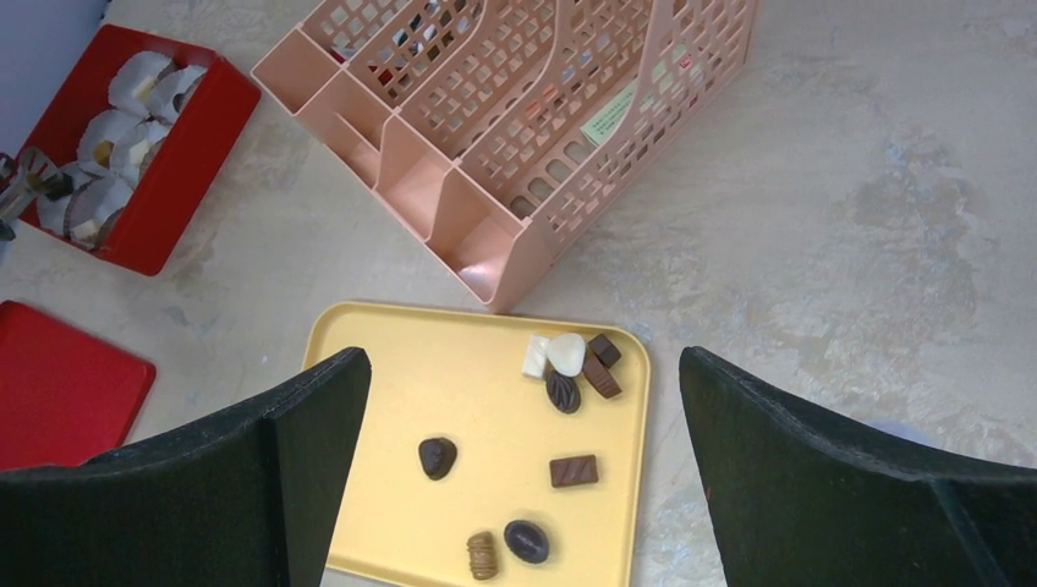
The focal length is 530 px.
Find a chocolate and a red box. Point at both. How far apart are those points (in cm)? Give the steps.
Chocolate: at (574, 471), depth ~ 39.8 cm
Red box: at (170, 190), depth ~ 55.0 cm
Difference across the image ~ 47.6 cm
Depth difference = 55.0 - 39.8 = 15.2 cm
Distance = sqrt(difference across the image**2 + depth difference**2) = sqrt(47.6**2 + 15.2**2) = 50.0 cm
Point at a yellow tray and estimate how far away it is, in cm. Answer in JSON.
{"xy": [451, 390], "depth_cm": 45.1}
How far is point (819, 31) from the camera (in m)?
0.465
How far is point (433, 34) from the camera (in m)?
0.533
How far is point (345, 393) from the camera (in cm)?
12.9
